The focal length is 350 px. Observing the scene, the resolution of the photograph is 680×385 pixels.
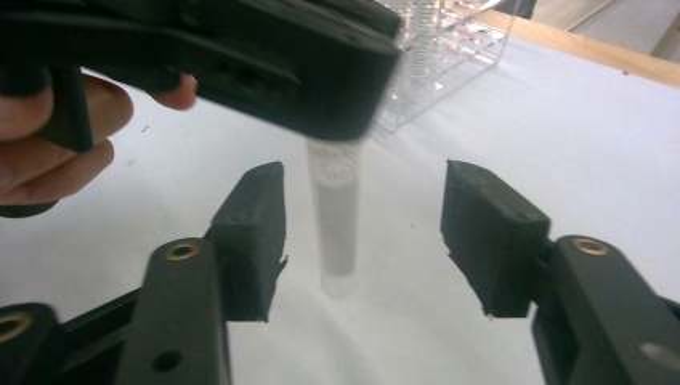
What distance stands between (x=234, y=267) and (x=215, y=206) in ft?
0.565

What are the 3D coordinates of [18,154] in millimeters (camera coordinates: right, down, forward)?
(-100, -12, 107)

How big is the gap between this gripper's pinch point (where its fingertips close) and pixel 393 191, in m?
0.131

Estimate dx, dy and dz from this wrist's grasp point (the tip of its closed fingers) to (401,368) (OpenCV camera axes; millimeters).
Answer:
(21, 78, 54)

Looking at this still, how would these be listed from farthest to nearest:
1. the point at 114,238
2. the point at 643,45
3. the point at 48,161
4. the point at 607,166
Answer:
the point at 643,45
the point at 607,166
the point at 114,238
the point at 48,161

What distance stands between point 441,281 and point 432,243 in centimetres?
2.6

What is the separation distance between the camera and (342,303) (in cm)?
18.8

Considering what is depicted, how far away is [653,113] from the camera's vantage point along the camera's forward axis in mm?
287

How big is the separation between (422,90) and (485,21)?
233mm

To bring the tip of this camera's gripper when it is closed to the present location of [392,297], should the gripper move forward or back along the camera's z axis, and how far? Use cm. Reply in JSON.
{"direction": "forward", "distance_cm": 7.7}

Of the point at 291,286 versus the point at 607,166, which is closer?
the point at 291,286

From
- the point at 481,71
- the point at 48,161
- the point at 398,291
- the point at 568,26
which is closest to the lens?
the point at 48,161

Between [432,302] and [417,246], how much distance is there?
36 mm

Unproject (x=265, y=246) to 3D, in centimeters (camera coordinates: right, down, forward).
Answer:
(-1.7, 1.2, 8.0)

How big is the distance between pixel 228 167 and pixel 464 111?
0.199 meters

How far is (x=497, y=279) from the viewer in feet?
0.265

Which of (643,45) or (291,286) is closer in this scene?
(291,286)

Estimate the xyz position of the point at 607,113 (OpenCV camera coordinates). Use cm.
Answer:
(22.4, -6.6, 28.9)

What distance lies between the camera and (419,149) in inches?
10.50

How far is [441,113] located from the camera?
297 millimetres

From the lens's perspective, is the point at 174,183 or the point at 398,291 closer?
the point at 398,291

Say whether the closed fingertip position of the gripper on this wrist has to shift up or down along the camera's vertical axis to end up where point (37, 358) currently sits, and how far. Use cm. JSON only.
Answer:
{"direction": "down", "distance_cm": 1.8}

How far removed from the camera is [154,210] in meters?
0.234

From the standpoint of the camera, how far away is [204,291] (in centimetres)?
5.9

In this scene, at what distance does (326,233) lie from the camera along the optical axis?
21.9cm

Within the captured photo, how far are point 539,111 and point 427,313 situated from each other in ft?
0.695

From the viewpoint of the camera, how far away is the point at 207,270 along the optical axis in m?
0.064
